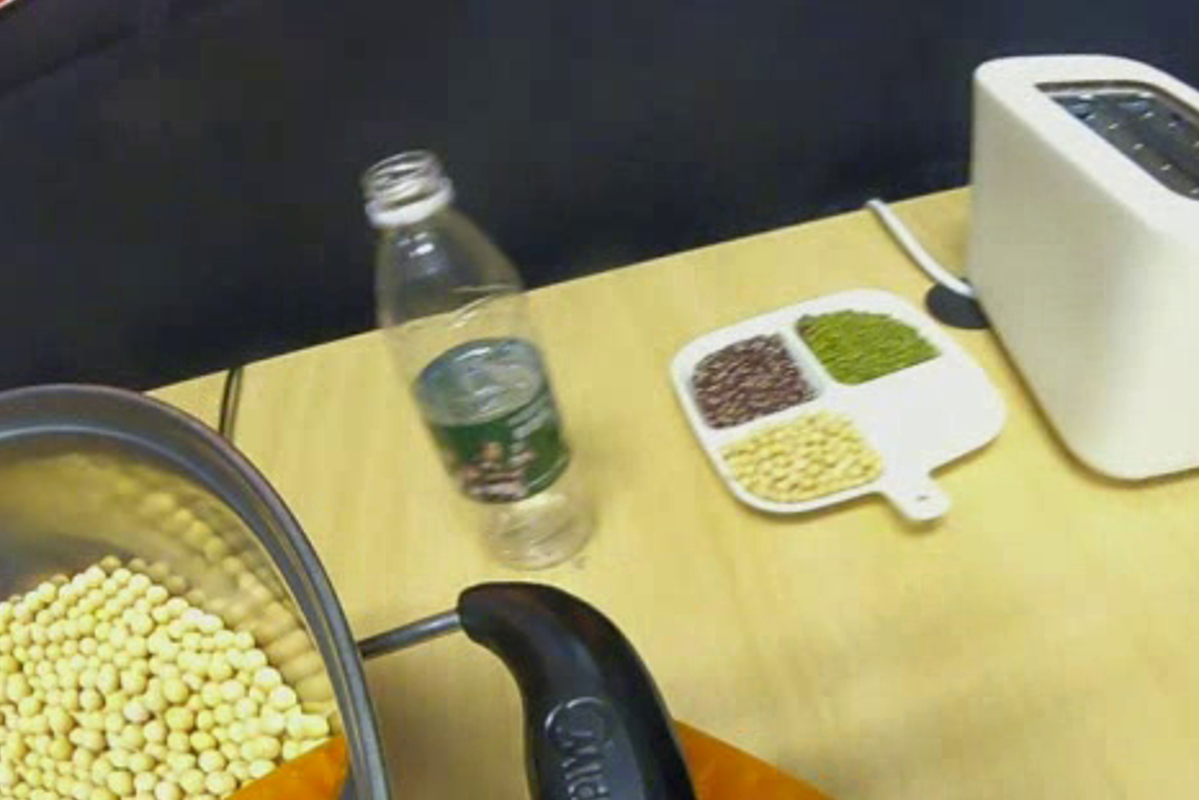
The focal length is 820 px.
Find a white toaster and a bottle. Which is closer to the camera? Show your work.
White toaster: pixel (1159, 227), depth ≈ 23.5 cm
Bottle: pixel (448, 286), depth ≈ 30.5 cm
Depths: 23.5 < 30.5
Answer: white toaster
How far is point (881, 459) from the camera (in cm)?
36.6
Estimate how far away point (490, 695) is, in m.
0.335
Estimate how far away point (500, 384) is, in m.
0.326
